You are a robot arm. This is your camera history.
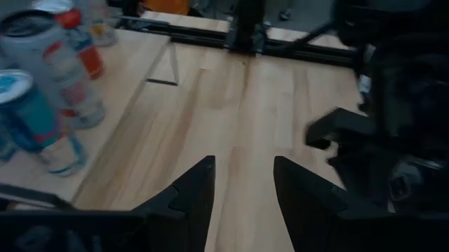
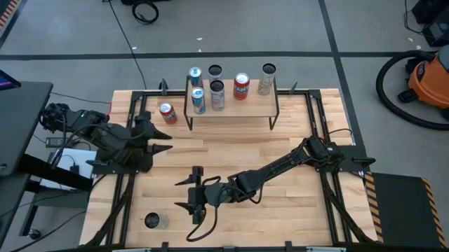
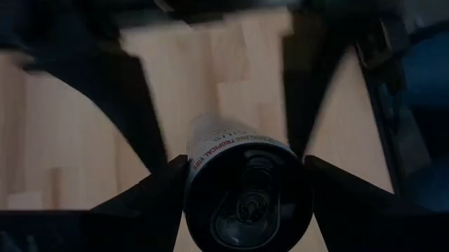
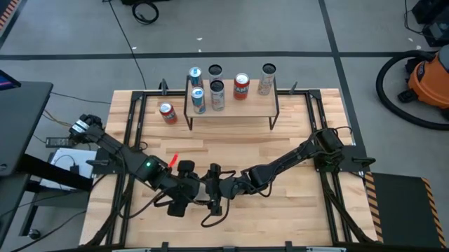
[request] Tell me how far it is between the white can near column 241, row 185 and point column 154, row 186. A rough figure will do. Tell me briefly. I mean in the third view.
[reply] About 4 centimeters apart.
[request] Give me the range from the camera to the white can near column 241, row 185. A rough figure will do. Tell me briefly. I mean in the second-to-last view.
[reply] Depth: 9 centimeters.
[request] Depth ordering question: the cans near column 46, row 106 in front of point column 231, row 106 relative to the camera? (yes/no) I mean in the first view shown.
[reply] yes
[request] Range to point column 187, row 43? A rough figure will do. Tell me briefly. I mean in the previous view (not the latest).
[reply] Depth: 31 centimeters.
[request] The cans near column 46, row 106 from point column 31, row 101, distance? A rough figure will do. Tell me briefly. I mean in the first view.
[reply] Approximately 2 centimeters.
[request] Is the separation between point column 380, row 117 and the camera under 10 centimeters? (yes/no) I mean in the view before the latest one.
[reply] no
